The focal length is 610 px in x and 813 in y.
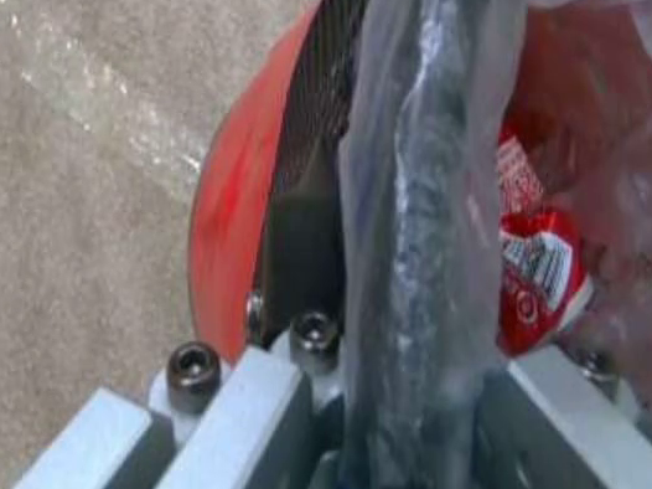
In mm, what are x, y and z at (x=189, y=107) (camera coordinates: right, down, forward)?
(-102, -76, 441)

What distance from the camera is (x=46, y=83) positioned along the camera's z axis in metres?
0.403

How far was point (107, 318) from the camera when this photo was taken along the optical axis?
38.5 centimetres

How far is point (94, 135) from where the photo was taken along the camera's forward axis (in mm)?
408

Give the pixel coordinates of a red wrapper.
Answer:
(538, 268)

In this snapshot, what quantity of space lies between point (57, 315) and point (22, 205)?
59mm

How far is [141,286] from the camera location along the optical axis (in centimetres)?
39.9

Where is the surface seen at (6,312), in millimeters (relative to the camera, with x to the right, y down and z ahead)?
(-195, 31, 363)

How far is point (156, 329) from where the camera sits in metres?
0.397

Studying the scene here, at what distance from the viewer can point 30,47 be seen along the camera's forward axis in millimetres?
403

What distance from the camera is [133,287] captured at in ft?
1.300

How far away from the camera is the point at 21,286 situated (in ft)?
1.213

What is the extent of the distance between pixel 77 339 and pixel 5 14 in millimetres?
180
